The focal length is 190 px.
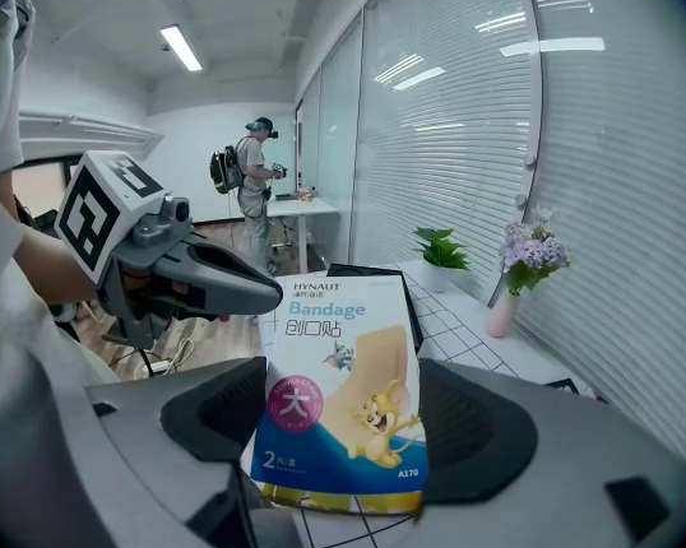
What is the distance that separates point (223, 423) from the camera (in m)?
0.052

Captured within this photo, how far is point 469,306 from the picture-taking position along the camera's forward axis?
527mm

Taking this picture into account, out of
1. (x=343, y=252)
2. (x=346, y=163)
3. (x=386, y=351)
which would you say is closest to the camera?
(x=386, y=351)

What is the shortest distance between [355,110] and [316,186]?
1.292 m

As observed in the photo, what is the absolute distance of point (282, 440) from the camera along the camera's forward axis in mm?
73

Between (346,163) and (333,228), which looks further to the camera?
(333,228)

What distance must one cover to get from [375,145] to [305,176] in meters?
2.279

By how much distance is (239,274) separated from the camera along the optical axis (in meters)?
0.148

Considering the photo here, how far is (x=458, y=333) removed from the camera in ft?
1.418

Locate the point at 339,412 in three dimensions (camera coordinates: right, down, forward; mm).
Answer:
(-1, 66, 82)

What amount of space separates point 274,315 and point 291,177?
4.061 meters

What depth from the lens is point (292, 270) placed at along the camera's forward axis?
2331 mm

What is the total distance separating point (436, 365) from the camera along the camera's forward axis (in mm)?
77

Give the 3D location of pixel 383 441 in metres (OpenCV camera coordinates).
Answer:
(0.019, 0.077, 0.072)

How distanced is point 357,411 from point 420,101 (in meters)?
1.030

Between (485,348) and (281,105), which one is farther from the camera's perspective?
(281,105)

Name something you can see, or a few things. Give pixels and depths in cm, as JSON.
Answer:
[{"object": "small white-and-blue cardboard bandage package", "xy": [343, 361], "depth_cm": 9.8}]

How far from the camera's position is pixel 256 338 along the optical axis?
1305 mm
